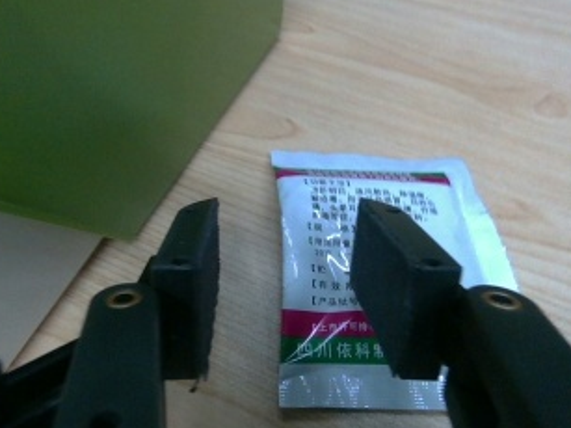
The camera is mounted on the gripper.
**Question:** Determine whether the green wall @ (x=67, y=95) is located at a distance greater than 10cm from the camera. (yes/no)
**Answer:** No

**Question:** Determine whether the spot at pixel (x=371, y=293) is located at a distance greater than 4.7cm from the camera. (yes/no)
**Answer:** Yes

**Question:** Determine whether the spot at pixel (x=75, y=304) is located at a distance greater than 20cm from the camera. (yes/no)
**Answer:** No

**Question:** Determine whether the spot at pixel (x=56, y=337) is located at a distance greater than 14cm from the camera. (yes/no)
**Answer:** No

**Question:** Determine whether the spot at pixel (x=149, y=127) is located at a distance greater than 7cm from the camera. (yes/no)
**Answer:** Yes

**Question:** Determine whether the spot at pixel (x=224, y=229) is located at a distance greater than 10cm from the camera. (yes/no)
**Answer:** Yes

